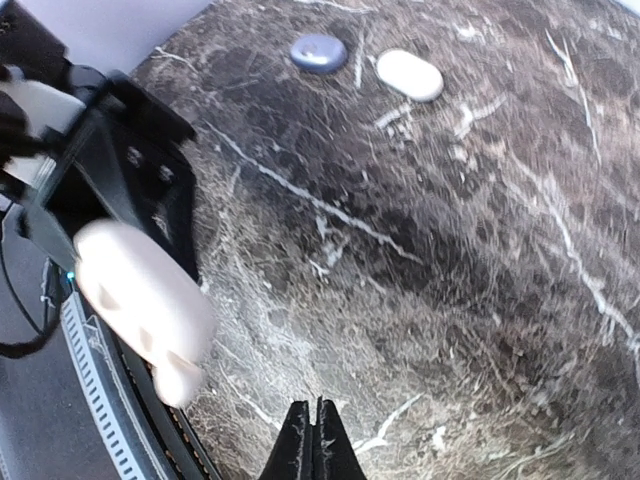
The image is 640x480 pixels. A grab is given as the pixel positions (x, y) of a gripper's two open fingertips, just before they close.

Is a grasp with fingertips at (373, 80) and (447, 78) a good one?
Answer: Yes

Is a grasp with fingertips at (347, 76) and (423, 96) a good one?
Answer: No

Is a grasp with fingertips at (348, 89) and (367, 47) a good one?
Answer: No

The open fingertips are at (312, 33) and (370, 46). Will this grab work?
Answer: No

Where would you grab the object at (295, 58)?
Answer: [[321, 85], [345, 40]]

